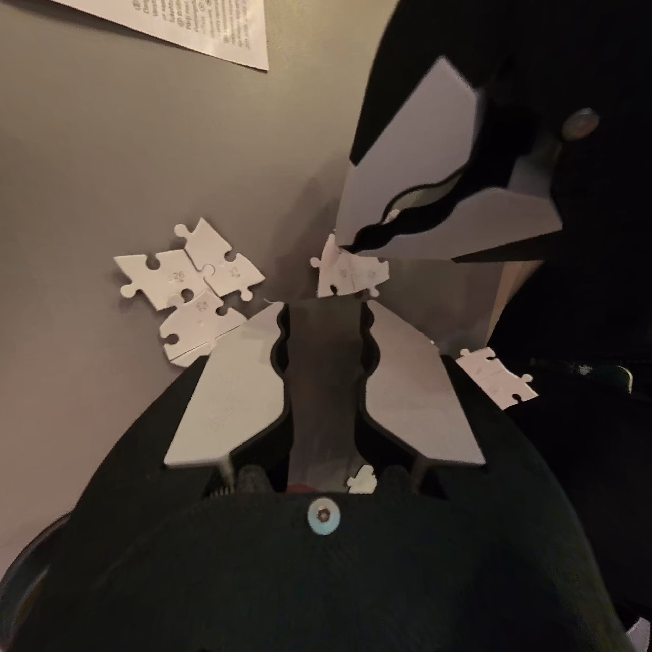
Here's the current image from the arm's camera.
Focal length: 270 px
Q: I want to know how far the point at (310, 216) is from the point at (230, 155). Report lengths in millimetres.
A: 50 millimetres or so.
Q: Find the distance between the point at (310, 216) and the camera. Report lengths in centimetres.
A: Somewhere near 15.8 centimetres.
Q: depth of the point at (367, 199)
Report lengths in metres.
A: Its depth is about 0.110 metres.
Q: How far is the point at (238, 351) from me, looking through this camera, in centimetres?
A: Depth: 9.4 centimetres.
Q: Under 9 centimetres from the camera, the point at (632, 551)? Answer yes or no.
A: no
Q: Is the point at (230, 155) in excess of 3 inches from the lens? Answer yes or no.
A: yes
